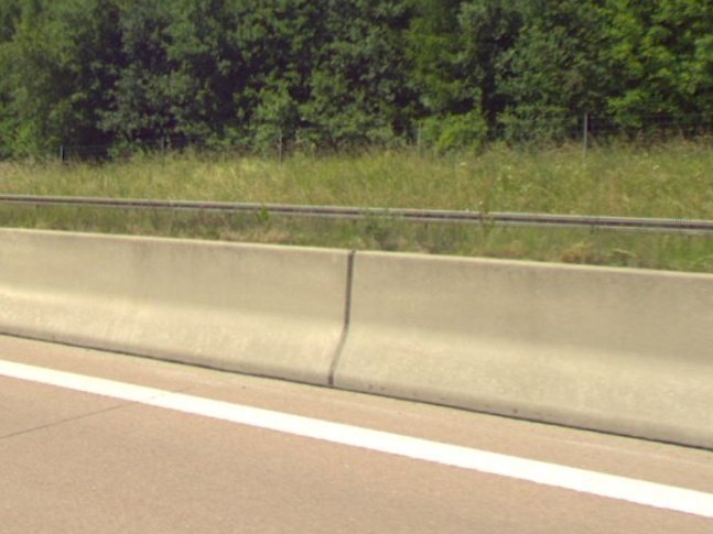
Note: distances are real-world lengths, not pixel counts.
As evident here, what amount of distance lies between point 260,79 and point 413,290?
120 feet

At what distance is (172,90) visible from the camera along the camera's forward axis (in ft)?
142

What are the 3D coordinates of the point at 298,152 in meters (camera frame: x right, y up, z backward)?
(-2.20, 4.10, -40.91)

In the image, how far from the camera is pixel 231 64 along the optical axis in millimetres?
43558

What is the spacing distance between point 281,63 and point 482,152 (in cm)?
933

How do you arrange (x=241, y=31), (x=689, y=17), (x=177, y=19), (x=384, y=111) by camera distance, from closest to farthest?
1. (x=689, y=17)
2. (x=384, y=111)
3. (x=241, y=31)
4. (x=177, y=19)

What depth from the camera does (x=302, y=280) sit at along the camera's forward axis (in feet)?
23.7

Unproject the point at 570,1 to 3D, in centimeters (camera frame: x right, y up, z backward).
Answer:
(674, 832, -3637)

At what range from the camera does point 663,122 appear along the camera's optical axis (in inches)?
1398

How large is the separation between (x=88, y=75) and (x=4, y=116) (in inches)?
282

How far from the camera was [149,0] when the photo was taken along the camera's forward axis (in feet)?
159

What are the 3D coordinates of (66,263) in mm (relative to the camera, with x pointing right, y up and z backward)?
(-2241, 6, -8359)

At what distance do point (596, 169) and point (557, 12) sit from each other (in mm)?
7759

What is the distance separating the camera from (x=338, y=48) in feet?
134

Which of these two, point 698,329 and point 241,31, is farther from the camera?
point 241,31

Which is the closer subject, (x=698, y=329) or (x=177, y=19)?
(x=698, y=329)

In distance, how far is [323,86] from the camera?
40.5 meters

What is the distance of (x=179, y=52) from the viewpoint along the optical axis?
4657 centimetres

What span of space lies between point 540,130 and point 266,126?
10.3 m

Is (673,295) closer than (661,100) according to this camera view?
Yes

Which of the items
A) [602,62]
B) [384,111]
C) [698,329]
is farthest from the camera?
[384,111]

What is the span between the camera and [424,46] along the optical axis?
3932cm

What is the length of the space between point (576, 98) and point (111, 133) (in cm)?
1980
